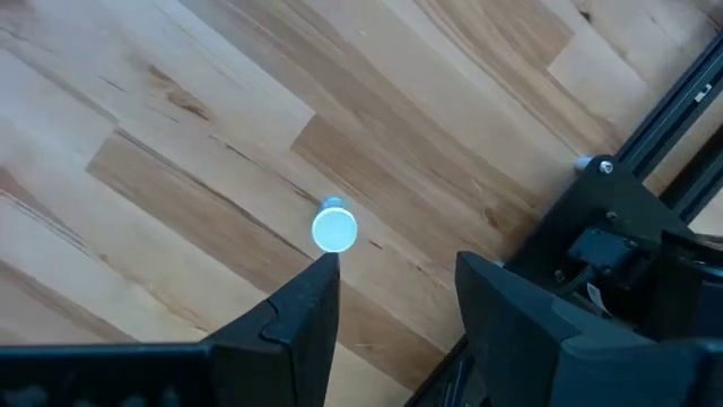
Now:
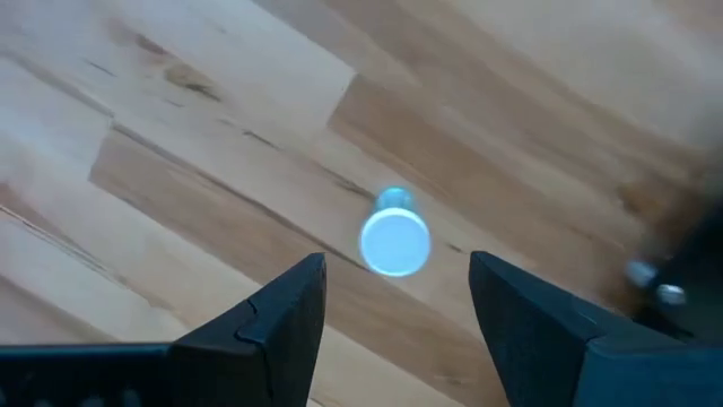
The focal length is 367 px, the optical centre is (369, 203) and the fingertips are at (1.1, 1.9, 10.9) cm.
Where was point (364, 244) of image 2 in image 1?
[313, 233]
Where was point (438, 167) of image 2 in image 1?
[367, 185]
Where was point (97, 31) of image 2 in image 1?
[115, 56]
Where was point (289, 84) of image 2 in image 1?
[265, 115]
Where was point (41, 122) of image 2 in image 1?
[50, 120]
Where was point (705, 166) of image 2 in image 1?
[536, 201]
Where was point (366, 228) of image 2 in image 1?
[316, 220]
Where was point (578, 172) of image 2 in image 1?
[461, 196]
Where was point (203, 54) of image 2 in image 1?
[201, 86]
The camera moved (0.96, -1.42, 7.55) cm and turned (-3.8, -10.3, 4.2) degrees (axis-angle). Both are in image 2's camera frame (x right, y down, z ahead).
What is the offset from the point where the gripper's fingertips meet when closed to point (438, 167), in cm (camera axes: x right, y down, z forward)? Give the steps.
Match in image 1: (367, 185)
Lens distortion: small
Corrected for the turn = (367, 185) rotated by (3.8, 10.3, -4.2) degrees = (432, 158)
Disparity in y = 158 - 167 = -9 px, too small to triangulate
Estimated depth: about 19.6 cm
Right of the camera = (x - centre x) * depth / focal length = (438 - 369) * 19.6 / 367 = 3.7 cm
Down from the camera = (y - centre y) * depth / focal length = (167 - 203) * 19.6 / 367 = -1.9 cm
Offset = (right, down, depth) - fingertips = (3.7, -1.9, 19.6) - (1.1, 1.9, 10.9) = (2.6, -3.8, 8.7) cm
Between the fingers? no
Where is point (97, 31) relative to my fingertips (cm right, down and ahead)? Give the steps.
Match in image 1: (115, 56)
Lens distortion: small
Corrected for the turn = (115, 56) rotated by (3.8, 10.3, -4.2) degrees = (188, 59)
Disparity in x = 188 - 97 = 91 px
Pixels from centre = 188 - 369 = -181 px
Depth = (focal length * move right - pixels from centre * move ahead) / disparity = (367 * 0.96 - (-181) * 7.55) / 91 = (352.32 - (-1366.55)) / 91 = 1718.87 / 91 = 18.9 cm
Right of the camera: about -14.2 cm
Down from the camera: about -9.0 cm
Offset = (right, down, depth) - fingertips = (-14.2, -9.0, 18.9) - (1.1, 1.9, 10.9) = (-15.3, -10.9, 8.0) cm
Between the fingers? no
